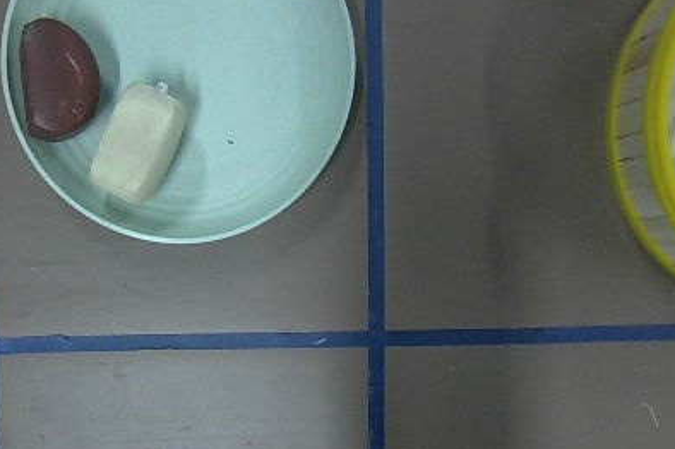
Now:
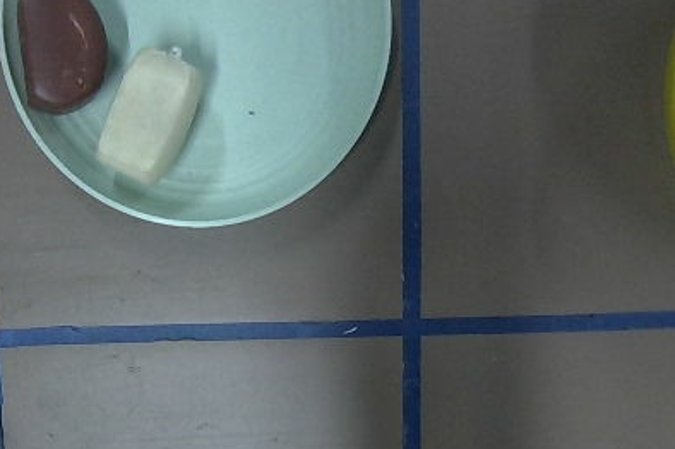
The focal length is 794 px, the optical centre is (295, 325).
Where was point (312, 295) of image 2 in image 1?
[285, 308]
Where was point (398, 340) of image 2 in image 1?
[364, 350]
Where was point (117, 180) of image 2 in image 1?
[107, 201]
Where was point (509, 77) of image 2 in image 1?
[464, 112]
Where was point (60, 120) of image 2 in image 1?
[57, 147]
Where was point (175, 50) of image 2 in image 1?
[162, 85]
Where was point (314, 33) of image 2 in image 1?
[287, 71]
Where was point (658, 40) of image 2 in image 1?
[598, 80]
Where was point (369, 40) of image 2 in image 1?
[336, 77]
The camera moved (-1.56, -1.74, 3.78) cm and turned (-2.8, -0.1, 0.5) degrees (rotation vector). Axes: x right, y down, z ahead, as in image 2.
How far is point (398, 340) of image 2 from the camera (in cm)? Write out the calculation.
In image 1: (364, 350)
Lens distortion: small
With the camera's turn undone = (364, 350) rotated by (2.8, 0.1, -0.5) degrees = (365, 311)
Disparity in x = 365 - 398 = -33 px
Pixels from centre = 365 - 295 = 70 px
Depth = (focal length * move right - pixels from centre * move ahead) / disparity = (794 * (-1.56) - 70 * 3.78) / (-33) = (-1238.64 - 264.6) / (-33) = -1503.24 / (-33) = 45.6 cm
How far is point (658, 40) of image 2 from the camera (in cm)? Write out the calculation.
In image 1: (598, 80)
Lens distortion: small
With the camera's turn undone = (598, 80) rotated by (2.8, 0.1, -0.5) degrees = (602, 34)
Disparity in x = 602 - 658 = -56 px
Pixels from centre = 602 - 295 = 307 px
Depth = (focal length * move right - pixels from centre * move ahead) / disparity = (794 * (-1.56) - 307 * 3.78) / (-56) = (-1238.64 - 1160.46) / (-56) = -2399.1 / (-56) = 42.8 cm
